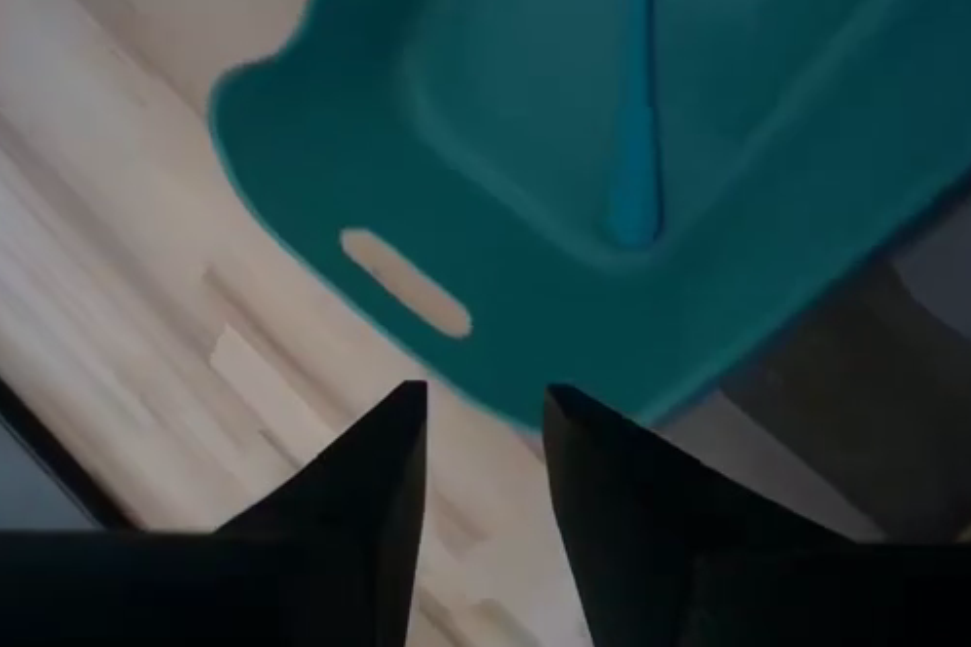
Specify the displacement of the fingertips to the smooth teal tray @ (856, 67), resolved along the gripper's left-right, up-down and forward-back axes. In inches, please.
right: 3.9 / up: 2.3 / forward: 3.1
